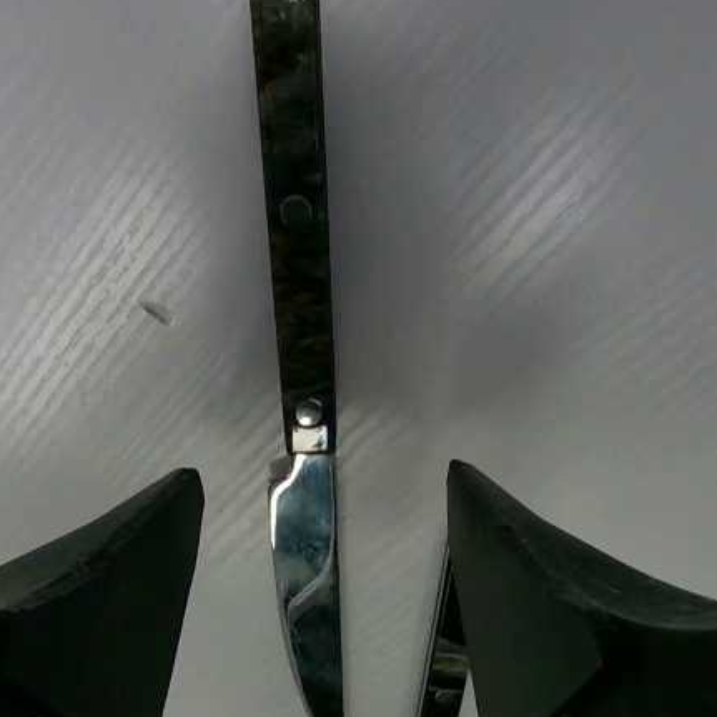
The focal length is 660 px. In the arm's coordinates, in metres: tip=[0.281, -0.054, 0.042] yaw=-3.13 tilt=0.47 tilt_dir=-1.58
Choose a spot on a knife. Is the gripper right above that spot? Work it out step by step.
Knife: pixel (273, 59)
Going straight down, the gripper lands at: (324, 455)
Gap right in the image ≈ -0.007 m
Gap up in the image ≈ 0.087 m
Image right, in the arm's axes = (cos(yaw), sin(yaw)) = (cos(-3.13), sin(-3.13)) = (-1.000, -0.012)
Image up, in the arm's axes = (-sin(yaw), cos(yaw)) = (0.012, -1.000)
Move = gap right × image right + gap up × image up = -0.007 × (-1.000, -0.012) + 0.087 × (0.012, -1.000) = (0.008, -0.087) m
Target = tip + move = (0.281, -0.054) + (0.008, -0.087) = (0.289, -0.141) m
Distance to move = √(0.008² + (-0.087)²) = 0.087 m
Lined up (within 0.02 m)? 0.087 ≥ 0.02, so no
